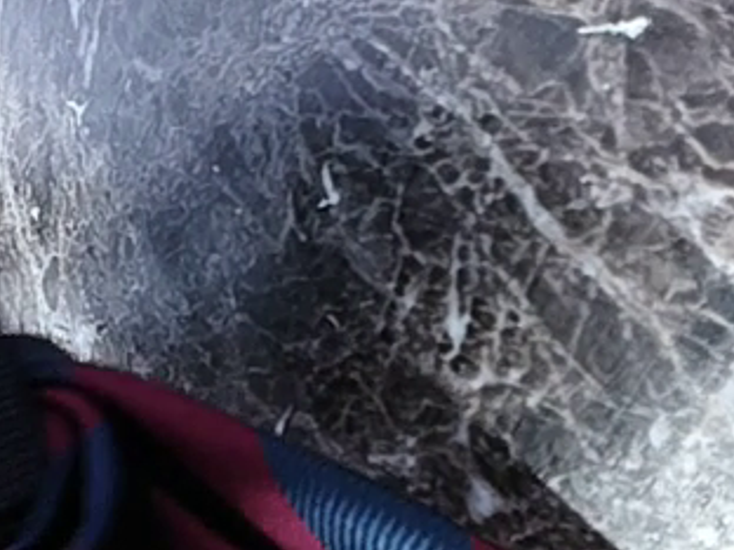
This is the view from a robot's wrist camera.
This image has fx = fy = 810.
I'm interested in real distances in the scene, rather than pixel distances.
Operator: For the log: distance between point (241, 71) and point (337, 118)?
Robot: 1.2 inches
Operator: For the log: distance between point (27, 504) and point (344, 139)?
Robot: 2.6 inches
Operator: For the log: distance between point (325, 464) and point (337, 381)?
Robot: 0.6 inches
Operator: Depth reading at point (344, 139)?
Robot: 4.5 inches
